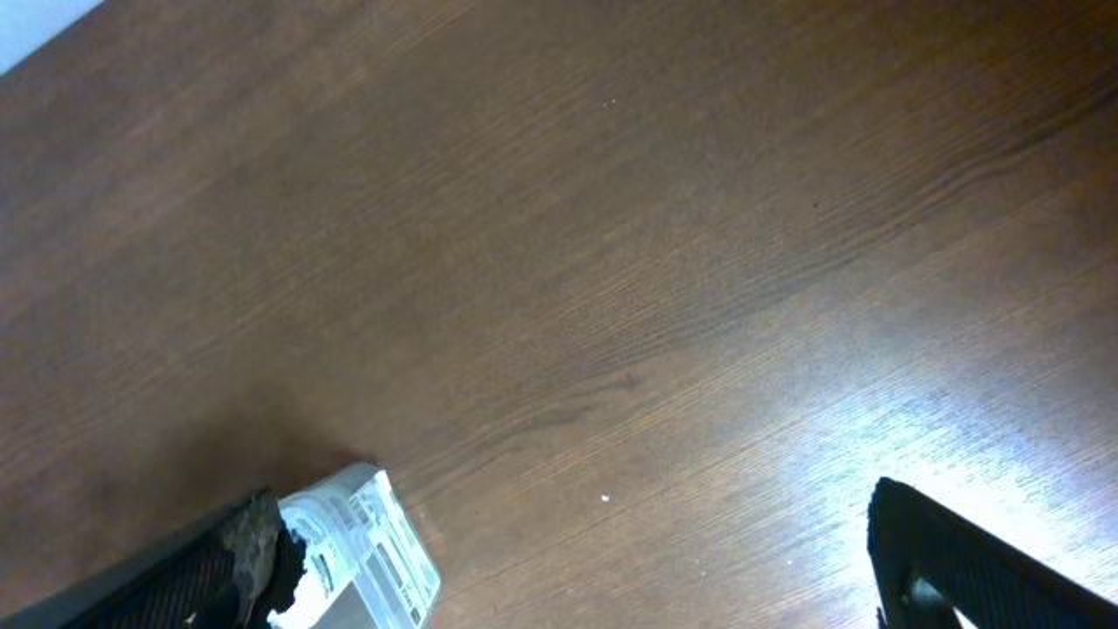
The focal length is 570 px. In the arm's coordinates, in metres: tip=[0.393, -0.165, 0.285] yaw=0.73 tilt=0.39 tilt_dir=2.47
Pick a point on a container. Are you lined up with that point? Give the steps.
Container: pixel (371, 582)
Spot straight below the gripper: (585, 343)
Gap right in the image ≈ -0.118 m
Gap up in the image ≈ -0.128 m
Image right, in the arm's axes = (cos(yaw), sin(yaw)) = (cos(0.73), sin(0.73)) = (0.745, 0.667)
Image up, in the arm's axes = (-sin(yaw), cos(yaw)) = (-0.667, 0.745)
Move = gap right × image right + gap up × image up = -0.118 × (0.745, 0.667) + (-0.128) × (-0.667, 0.745) = (-0.003, -0.174) m
New position = tip + move = (0.393, -0.165) + (-0.003, -0.174) = (0.390, -0.339) m
Length of the move = √((-0.003)² + (-0.174)²) = 0.174 m
Lined up (within 0.02 m)? 0.174 ≥ 0.02, so no
